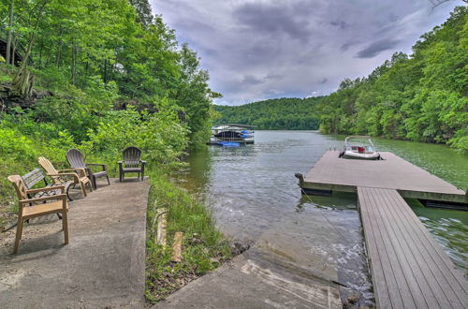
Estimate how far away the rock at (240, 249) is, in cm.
424.6
